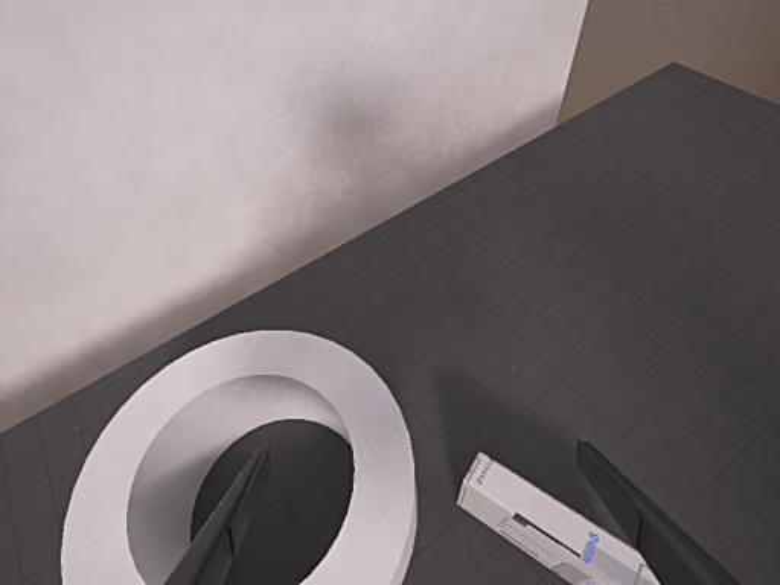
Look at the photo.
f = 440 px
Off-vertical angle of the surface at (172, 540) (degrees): 0
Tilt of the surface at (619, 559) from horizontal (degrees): 0
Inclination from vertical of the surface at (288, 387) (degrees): 0
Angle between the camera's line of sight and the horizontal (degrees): 54
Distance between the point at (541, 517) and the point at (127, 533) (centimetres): 13.2
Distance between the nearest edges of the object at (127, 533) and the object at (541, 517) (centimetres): 1.7
